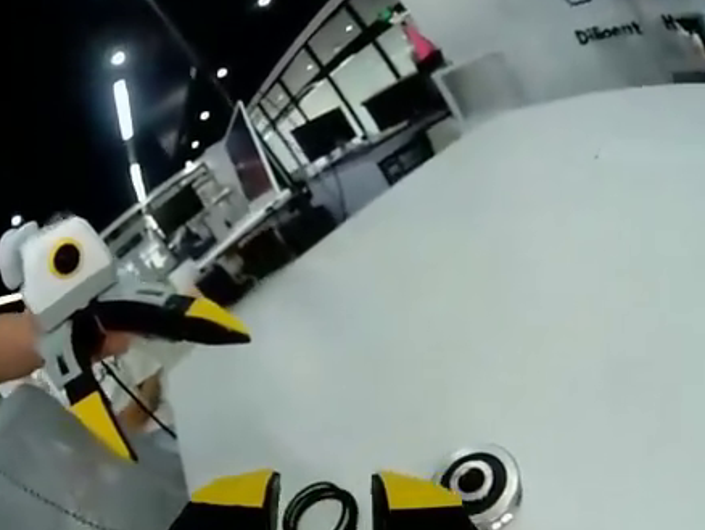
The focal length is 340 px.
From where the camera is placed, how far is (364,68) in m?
3.345

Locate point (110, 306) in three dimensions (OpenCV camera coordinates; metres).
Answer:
(-0.181, 0.027, 0.207)

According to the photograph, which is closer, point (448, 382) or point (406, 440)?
point (406, 440)

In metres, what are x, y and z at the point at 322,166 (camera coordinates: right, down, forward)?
(-0.220, -0.765, 2.559)

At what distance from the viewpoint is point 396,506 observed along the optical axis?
0.078 m

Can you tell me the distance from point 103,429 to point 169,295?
0.111m

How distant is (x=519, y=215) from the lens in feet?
1.143

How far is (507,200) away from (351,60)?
3.700m

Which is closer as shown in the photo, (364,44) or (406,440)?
(406,440)

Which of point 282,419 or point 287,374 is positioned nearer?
point 282,419

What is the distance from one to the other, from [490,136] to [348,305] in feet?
2.136

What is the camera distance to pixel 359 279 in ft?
1.388

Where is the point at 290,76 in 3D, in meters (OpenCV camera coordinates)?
(-0.759, -2.527, 3.979)

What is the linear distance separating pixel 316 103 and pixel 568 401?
14.882ft

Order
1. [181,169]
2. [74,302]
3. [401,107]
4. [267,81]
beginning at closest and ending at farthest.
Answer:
[74,302], [401,107], [267,81], [181,169]

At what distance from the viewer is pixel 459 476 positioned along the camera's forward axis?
0.125m

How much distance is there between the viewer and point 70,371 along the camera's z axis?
15.3 centimetres

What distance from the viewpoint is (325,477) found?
0.596ft

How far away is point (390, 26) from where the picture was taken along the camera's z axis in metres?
2.818

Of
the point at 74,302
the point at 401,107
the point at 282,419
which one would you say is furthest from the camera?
the point at 401,107

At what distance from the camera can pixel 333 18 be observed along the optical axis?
304.8 cm

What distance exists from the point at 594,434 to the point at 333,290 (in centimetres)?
35.0

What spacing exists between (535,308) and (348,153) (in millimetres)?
2351
